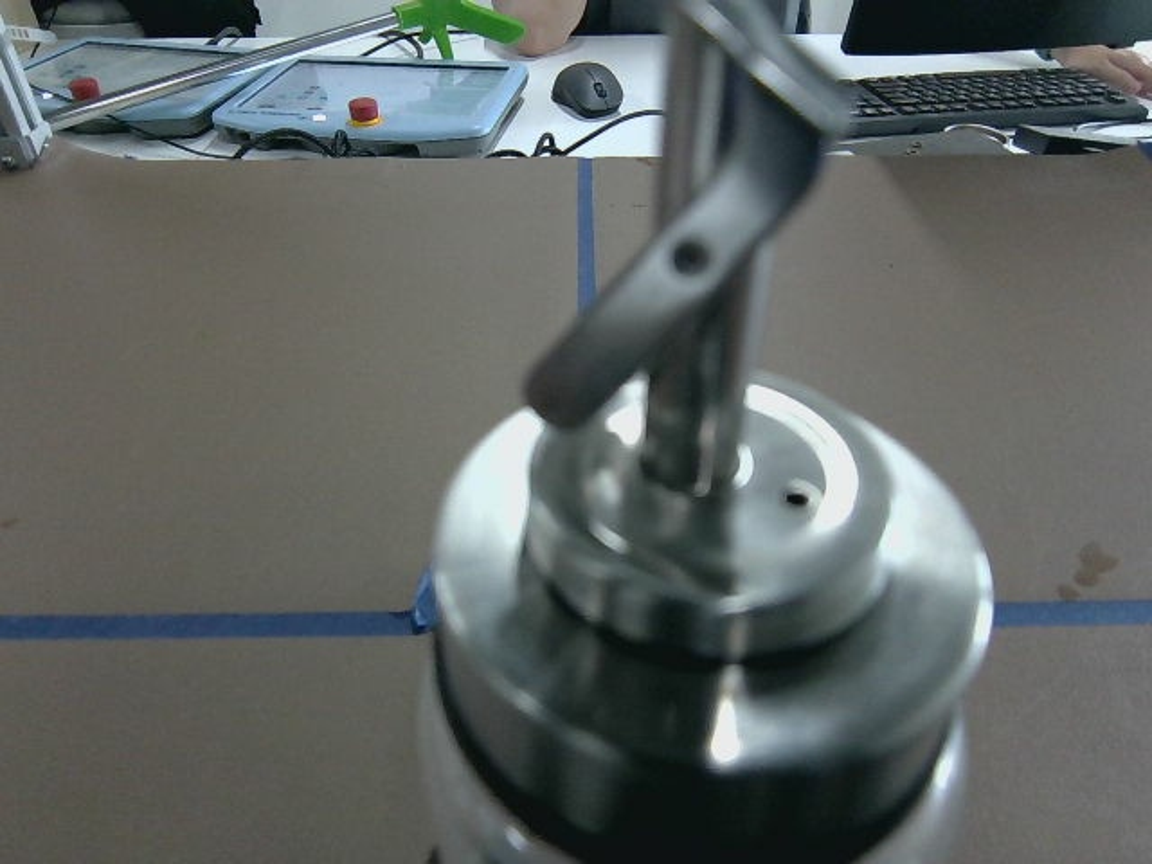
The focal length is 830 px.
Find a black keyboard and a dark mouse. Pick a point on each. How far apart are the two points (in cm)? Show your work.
Black keyboard: pixel (981, 99), depth: about 92.9 cm
Dark mouse: pixel (585, 89), depth: about 94.1 cm
Offset in the image plane: about 44.3 cm
Depth offset = 94.1 - 92.9 = 1.2 cm
Distance = sqrt(offset in the image plane^2 + depth offset^2) = sqrt(44.3^2 + 1.2^2) = 44.3 cm
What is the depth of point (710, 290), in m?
0.114
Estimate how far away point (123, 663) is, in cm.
27.3
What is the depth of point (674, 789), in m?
0.119
